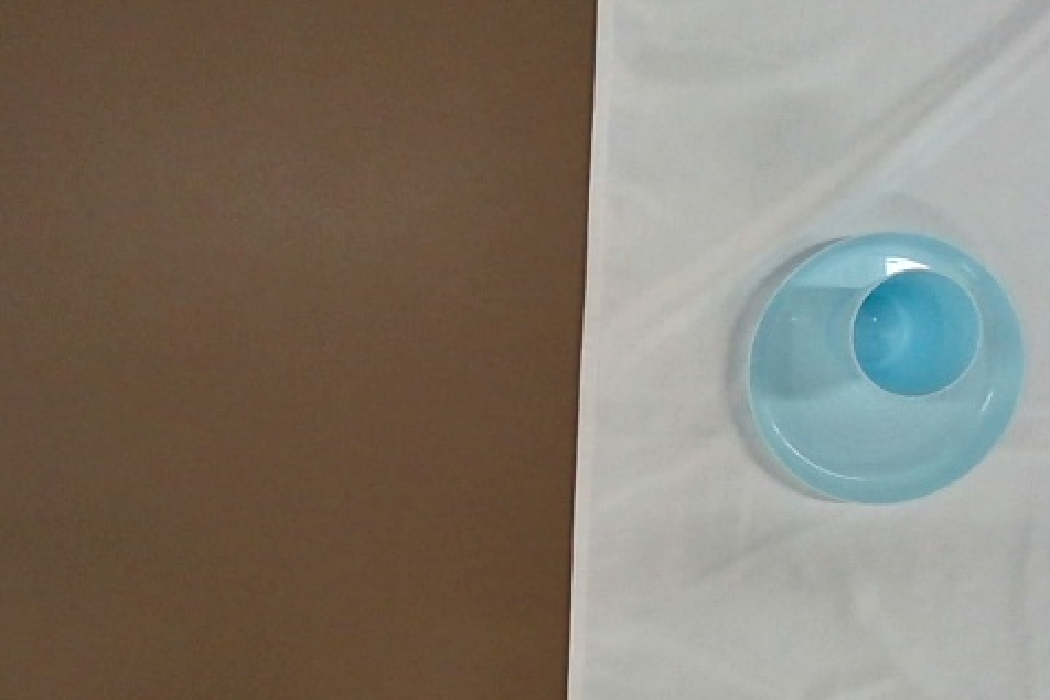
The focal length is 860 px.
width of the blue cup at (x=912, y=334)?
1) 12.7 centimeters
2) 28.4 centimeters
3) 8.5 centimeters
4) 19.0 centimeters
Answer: 3)
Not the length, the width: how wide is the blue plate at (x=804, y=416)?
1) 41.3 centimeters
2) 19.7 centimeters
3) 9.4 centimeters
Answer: 2)
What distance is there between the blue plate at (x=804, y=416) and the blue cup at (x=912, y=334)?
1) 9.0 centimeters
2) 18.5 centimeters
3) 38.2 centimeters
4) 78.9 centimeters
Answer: 1)
